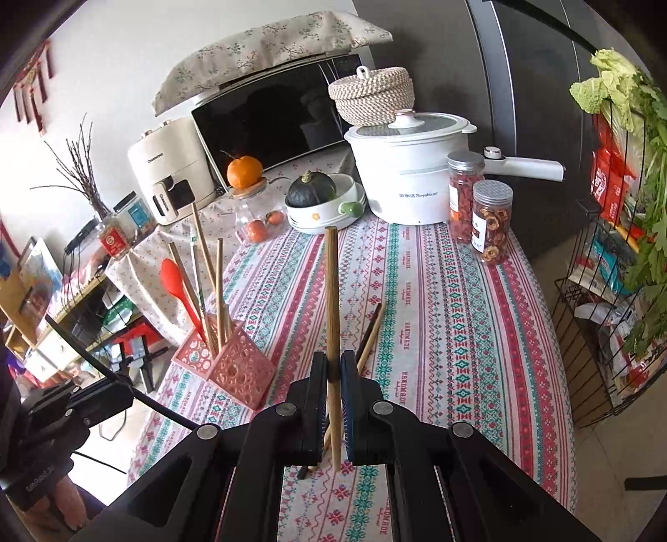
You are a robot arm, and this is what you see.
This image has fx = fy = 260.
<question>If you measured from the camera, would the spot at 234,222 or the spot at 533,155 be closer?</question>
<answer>spot at 533,155</answer>
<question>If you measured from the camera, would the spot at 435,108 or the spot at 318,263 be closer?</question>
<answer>spot at 318,263</answer>
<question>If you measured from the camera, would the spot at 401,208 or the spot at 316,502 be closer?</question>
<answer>spot at 316,502</answer>
